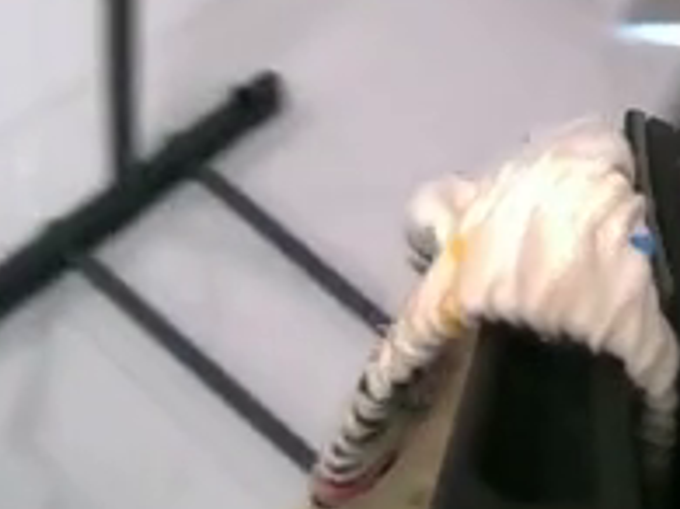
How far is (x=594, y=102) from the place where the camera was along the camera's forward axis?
1187 millimetres

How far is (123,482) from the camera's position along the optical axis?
93.9 centimetres

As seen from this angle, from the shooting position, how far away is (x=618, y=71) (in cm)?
121.2

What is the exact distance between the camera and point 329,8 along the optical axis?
120.8cm

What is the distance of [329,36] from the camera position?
1.189m

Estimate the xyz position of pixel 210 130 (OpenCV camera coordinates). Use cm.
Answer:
(-11.6, -11.7, 108.2)

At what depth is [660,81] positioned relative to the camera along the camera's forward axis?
3.972ft

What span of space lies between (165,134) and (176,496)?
0.349m

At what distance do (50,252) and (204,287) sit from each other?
0.130 metres

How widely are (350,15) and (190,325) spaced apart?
1.299 feet

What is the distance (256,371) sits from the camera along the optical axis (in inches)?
39.37

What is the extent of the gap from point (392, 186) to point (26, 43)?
0.374 meters

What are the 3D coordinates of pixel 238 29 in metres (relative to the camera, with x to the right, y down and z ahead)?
(-0.099, -0.232, 1.178)

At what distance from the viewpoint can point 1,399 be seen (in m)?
0.958

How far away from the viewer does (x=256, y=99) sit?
110.8cm

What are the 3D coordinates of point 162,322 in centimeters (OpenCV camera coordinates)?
(-14.7, 5.7, 100.8)

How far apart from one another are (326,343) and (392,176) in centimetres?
19.3
